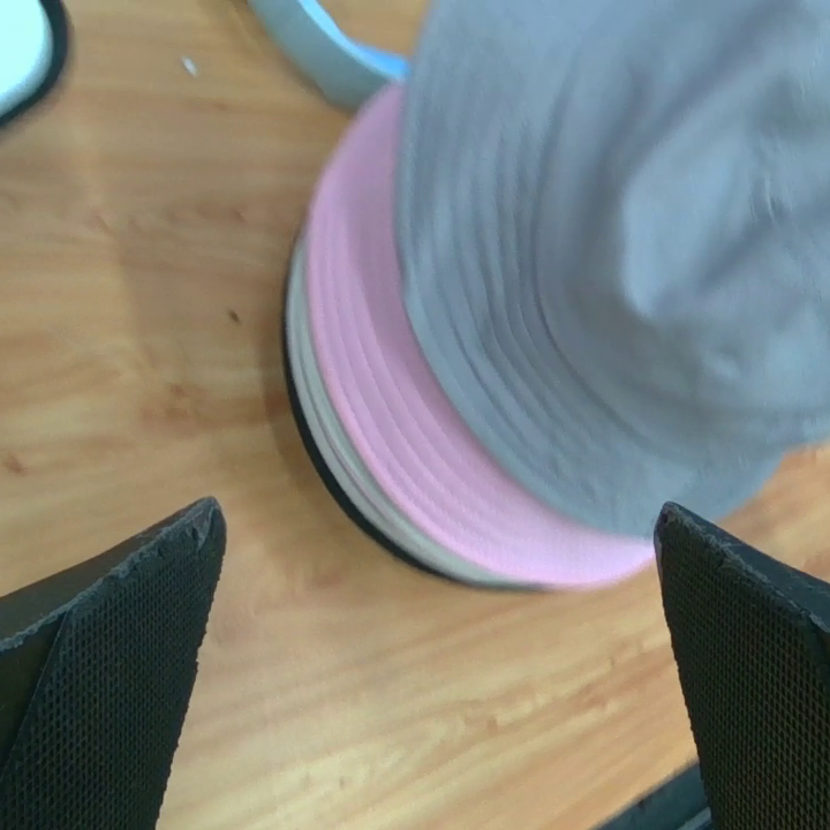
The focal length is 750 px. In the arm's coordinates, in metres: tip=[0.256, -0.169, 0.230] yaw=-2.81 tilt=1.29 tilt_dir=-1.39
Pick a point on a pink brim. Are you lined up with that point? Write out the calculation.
Pink brim: at (434, 468)
Spot straight below the gripper: (194, 625)
Error right in the picture ≈ 0.062 m
Error up in the picture ≈ 0.055 m
Picture right, in the arm's axes = (cos(yaw), sin(yaw)) = (cos(-2.81), sin(-2.81)) = (-0.946, -0.326)
Picture up, in the arm's axes = (-sin(yaw), cos(yaw)) = (0.326, -0.946)
Move = error right × picture right + error up × picture up = 0.062 × (-0.946, -0.326) + 0.055 × (0.326, -0.946) = (-0.041, -0.072) m
Target = tip + move = (0.256, -0.169) + (-0.041, -0.072) = (0.215, -0.241) m
Length of the move = √((-0.041)² + (-0.072)²) = 0.083 m
Lined up (within 0.02 m)? 0.083 ≥ 0.02, so no
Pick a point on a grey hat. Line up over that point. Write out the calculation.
Grey hat: at (704, 182)
Spot straight below the gripper: (194, 625)
Error right in the picture ≈ 0.084 m
Error up in the picture ≈ 0.112 m
Picture right, in the arm's axes = (cos(yaw), sin(yaw)) = (cos(-2.81), sin(-2.81)) = (-0.946, -0.326)
Picture up, in the arm's axes = (-sin(yaw), cos(yaw)) = (0.326, -0.946)
Move = error right × picture right + error up × picture up = 0.084 × (-0.946, -0.326) + 0.112 × (0.326, -0.946) = (-0.043, -0.133) m
Target = tip + move = (0.256, -0.169) + (-0.043, -0.133) = (0.213, -0.302) m
Length of the move = √((-0.043)² + (-0.133)²) = 0.140 m
Lined up already (within 0.02 m)? 0.140 ≥ 0.02, so no
